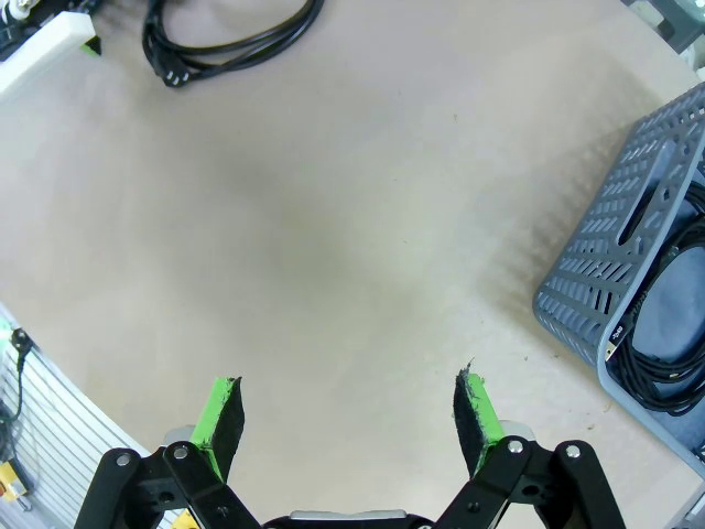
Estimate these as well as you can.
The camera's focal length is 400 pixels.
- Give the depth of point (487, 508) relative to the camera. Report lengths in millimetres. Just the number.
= 71
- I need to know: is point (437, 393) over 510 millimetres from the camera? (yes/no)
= no
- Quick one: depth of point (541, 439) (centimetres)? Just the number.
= 28.7
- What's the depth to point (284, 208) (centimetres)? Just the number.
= 28.6
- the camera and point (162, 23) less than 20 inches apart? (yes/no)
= yes
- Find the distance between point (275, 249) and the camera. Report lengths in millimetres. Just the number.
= 289
